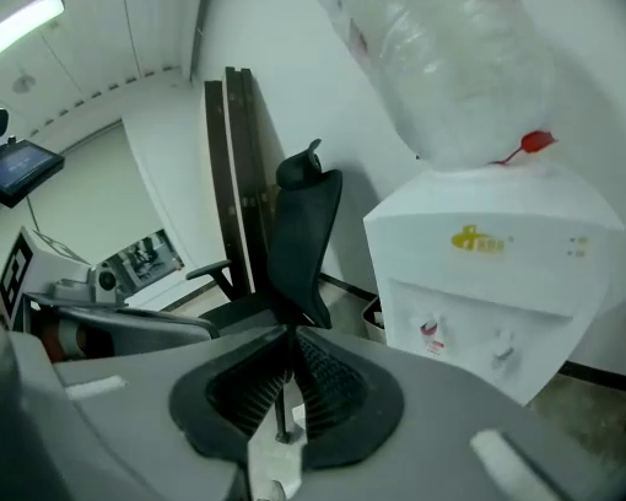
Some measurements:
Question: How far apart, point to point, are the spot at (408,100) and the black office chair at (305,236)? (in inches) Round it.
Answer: 22in.

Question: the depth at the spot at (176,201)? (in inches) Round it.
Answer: 70in.

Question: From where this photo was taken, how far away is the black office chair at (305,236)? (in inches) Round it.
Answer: 28in.

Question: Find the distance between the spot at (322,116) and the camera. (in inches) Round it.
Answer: 29in.

